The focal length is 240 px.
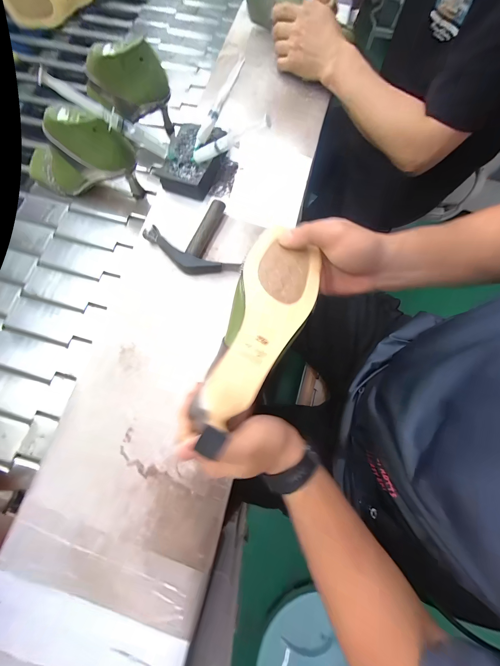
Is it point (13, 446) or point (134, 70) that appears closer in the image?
point (13, 446)

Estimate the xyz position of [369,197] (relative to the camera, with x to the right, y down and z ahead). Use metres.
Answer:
(0.319, -0.364, 0.647)

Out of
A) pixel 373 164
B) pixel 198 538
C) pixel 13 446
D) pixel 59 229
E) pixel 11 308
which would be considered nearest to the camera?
pixel 198 538

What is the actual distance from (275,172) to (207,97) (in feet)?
0.902

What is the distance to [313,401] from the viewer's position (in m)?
0.588

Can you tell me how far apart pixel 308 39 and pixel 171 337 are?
0.594m

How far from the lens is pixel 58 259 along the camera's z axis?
45.4 cm

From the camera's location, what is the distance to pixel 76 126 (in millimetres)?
368

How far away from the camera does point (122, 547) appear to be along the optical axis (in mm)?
288

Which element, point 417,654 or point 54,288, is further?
point 54,288

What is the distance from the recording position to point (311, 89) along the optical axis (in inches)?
19.39

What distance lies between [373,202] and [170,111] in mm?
556

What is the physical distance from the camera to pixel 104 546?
0.948ft

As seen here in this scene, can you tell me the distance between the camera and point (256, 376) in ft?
0.747

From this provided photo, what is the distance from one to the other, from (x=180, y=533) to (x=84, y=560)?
0.114m

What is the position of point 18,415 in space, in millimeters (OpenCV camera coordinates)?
(-366, 131, 382)

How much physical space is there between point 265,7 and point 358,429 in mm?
841

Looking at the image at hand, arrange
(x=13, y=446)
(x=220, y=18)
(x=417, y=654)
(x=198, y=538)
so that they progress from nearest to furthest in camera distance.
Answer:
1. (x=417, y=654)
2. (x=198, y=538)
3. (x=13, y=446)
4. (x=220, y=18)

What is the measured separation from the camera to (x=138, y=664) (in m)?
0.261

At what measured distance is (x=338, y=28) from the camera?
1.432 ft

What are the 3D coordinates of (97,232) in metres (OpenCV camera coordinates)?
(-0.300, -0.197, 0.474)

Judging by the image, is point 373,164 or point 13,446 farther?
point 373,164

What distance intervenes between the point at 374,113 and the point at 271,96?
0.686ft
